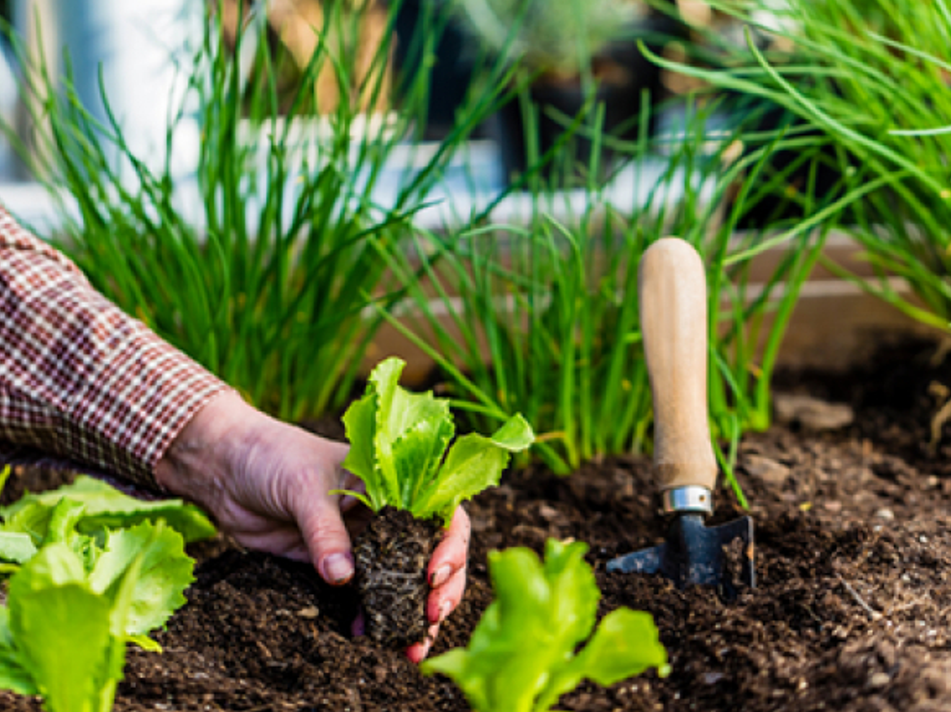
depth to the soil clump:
86 centimetres
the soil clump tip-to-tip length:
7 centimetres
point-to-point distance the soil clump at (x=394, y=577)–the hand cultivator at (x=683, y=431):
15 centimetres
